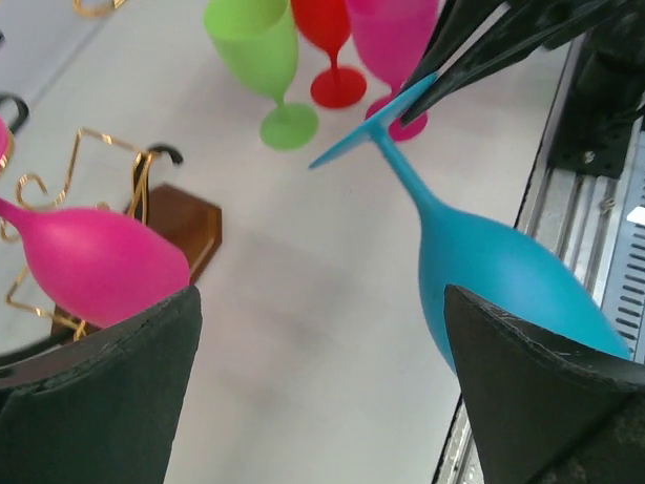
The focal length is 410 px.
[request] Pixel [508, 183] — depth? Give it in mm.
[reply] Approx. 436 mm.
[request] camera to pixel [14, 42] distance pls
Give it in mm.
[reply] Approx. 614 mm.
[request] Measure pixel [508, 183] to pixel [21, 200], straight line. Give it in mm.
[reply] Approx. 619 mm.
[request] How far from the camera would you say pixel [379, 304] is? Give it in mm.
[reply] Approx. 407 mm.
